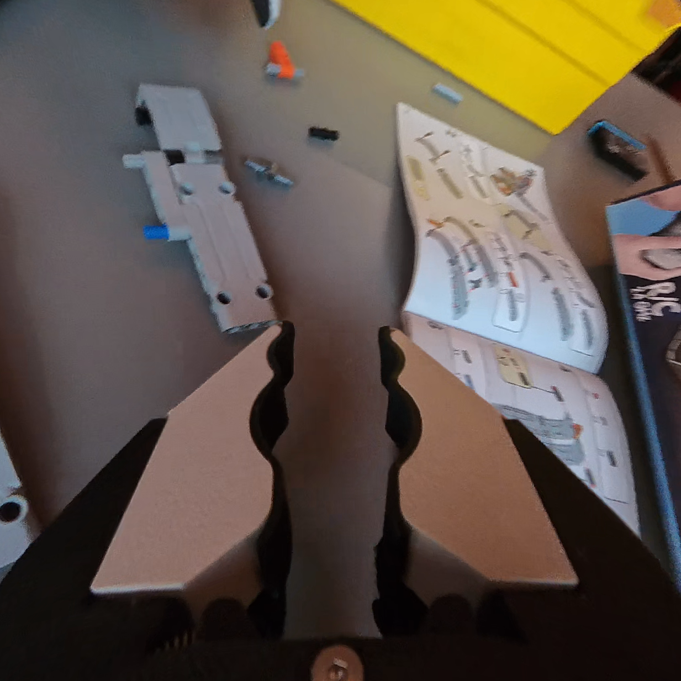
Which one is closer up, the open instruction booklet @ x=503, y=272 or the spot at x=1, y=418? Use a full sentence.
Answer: Of the two, the open instruction booklet @ x=503, y=272 and the spot at x=1, y=418, the one nearest the camera is the spot at x=1, y=418.
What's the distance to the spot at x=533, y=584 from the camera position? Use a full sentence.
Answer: Measured from the camera, the spot at x=533, y=584 is 6.1cm away.
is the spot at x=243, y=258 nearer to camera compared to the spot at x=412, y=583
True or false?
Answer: false
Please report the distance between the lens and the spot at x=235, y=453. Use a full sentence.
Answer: From the lens, the spot at x=235, y=453 is about 8.4cm away.
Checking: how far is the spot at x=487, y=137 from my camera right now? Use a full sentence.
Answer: The camera sees the spot at x=487, y=137 at a depth of 34.4cm.
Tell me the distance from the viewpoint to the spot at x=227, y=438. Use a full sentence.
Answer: The image puts the spot at x=227, y=438 at a depth of 8.8cm.
